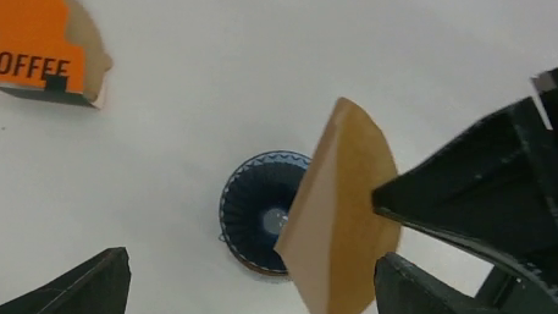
Operator: how much distance between gripper fingers and the filter
(Unit: cm) Return JSON.
Robot: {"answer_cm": 28.1}
